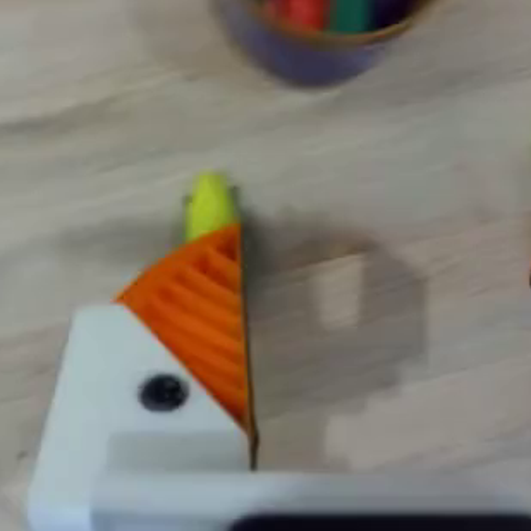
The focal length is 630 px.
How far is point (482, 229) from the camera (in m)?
0.434
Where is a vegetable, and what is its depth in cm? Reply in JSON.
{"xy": [210, 208], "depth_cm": 39.7}
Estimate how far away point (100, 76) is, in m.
0.434
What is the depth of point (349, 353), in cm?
41.5
